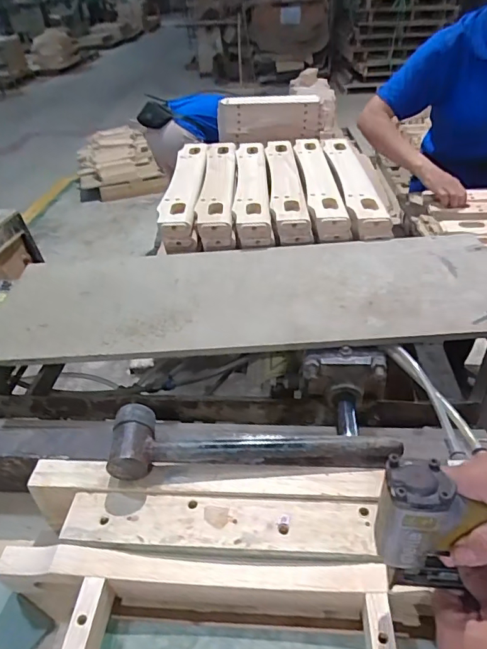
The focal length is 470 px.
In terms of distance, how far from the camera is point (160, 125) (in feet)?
7.887

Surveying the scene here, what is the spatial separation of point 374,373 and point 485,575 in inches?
12.00

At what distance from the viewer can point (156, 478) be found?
54.1cm

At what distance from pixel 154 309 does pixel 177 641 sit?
17.95 inches

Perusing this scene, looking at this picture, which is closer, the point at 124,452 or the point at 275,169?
the point at 124,452

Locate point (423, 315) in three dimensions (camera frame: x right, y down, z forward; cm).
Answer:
(25.9, -1.3, 68.1)

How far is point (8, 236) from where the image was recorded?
6.872 feet

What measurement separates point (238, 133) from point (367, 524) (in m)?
1.268

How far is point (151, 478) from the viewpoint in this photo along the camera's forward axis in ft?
1.779

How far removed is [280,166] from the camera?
111.4 centimetres

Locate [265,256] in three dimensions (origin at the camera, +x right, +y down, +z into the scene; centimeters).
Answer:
(4.0, -12.1, 84.6)

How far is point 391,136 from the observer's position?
4.088 feet

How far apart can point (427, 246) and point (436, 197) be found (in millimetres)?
452

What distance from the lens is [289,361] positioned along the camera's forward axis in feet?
2.400

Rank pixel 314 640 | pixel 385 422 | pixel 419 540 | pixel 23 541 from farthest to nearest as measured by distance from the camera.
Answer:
pixel 385 422 > pixel 23 541 > pixel 314 640 > pixel 419 540

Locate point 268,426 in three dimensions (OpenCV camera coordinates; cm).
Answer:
(3.8, 15.0, 69.7)

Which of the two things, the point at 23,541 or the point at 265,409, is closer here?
the point at 23,541

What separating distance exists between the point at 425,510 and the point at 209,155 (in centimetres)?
108.7

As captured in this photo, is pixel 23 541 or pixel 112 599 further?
pixel 23 541

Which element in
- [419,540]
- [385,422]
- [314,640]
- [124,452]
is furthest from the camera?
[385,422]

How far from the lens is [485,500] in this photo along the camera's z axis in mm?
360

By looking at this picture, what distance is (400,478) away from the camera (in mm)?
358

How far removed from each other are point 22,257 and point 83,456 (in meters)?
1.896
